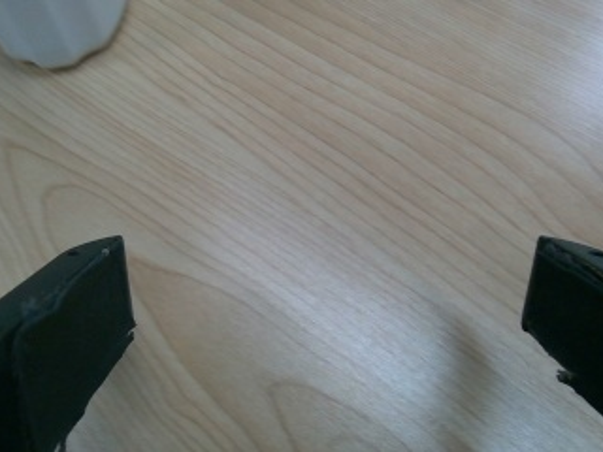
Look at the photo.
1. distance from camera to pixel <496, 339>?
11.4 cm
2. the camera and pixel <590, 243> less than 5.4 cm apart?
No
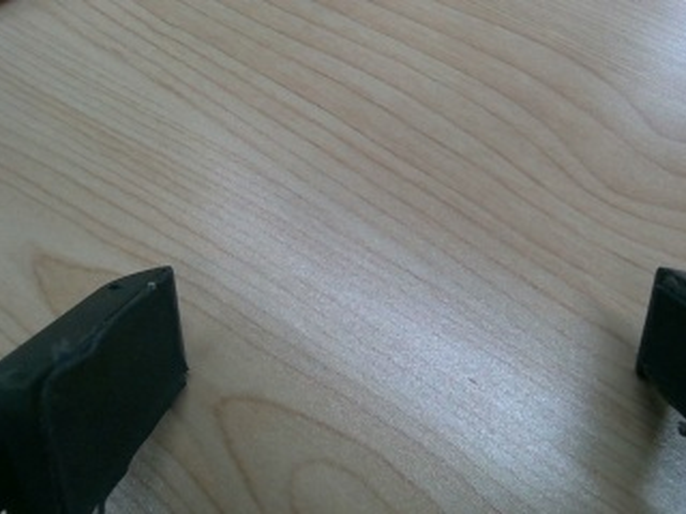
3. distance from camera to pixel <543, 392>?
9.2 cm
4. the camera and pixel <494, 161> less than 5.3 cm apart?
No
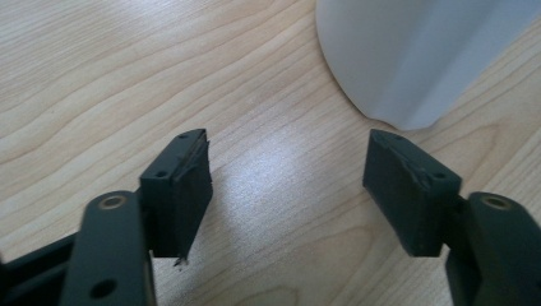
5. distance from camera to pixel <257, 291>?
10.1 cm
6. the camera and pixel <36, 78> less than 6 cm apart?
No
